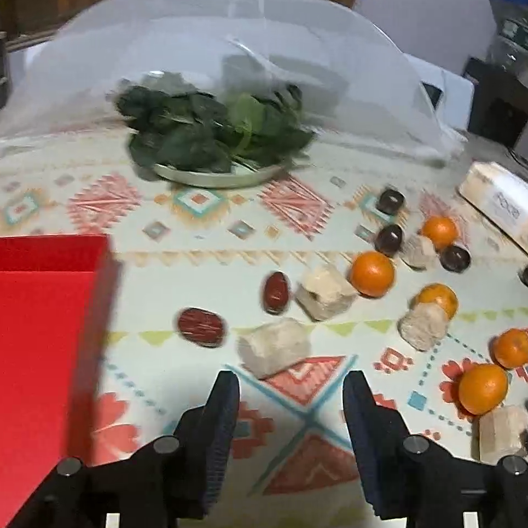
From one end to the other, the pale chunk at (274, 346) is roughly 4.2 centimetres.
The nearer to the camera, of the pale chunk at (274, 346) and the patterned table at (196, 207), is the pale chunk.
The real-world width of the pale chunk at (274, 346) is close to 2.7 centimetres.
